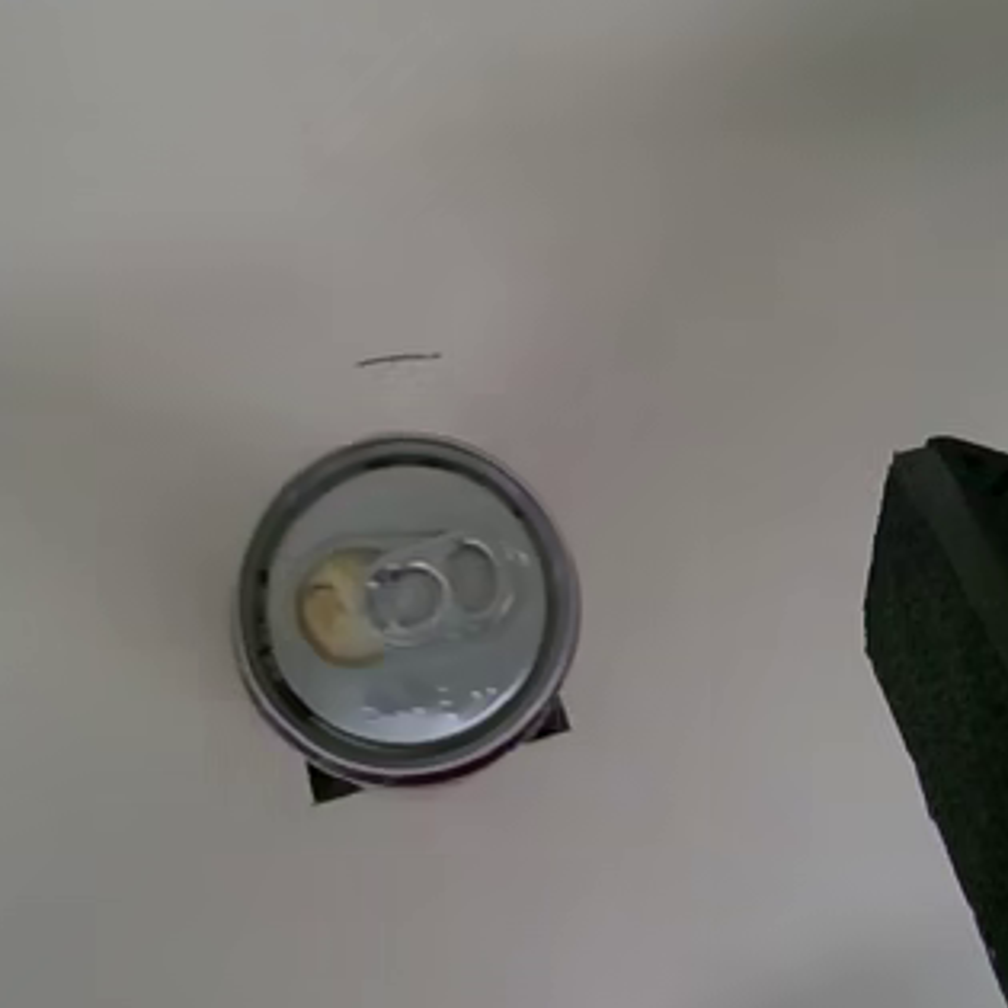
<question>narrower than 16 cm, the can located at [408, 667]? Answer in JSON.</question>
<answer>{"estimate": true}</answer>
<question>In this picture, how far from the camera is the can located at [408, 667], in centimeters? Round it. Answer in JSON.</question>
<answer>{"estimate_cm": 34}</answer>
